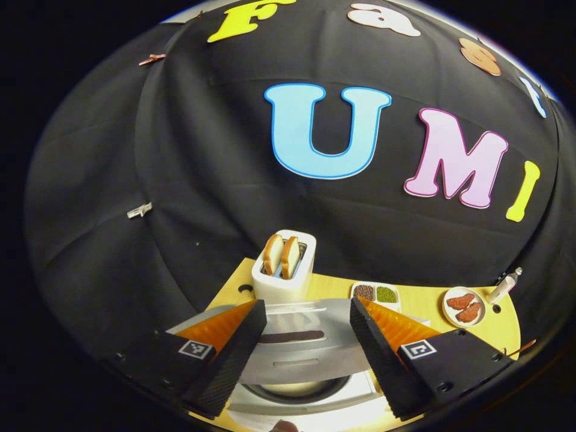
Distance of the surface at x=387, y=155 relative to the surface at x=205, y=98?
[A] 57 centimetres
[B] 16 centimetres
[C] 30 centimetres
[A] 57 centimetres
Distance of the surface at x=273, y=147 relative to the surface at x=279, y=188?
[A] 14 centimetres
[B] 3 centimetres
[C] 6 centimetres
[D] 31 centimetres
[A] 14 centimetres
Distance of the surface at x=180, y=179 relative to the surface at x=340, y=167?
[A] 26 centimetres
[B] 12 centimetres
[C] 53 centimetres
[C] 53 centimetres
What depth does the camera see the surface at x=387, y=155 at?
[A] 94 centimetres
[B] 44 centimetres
[B] 44 centimetres
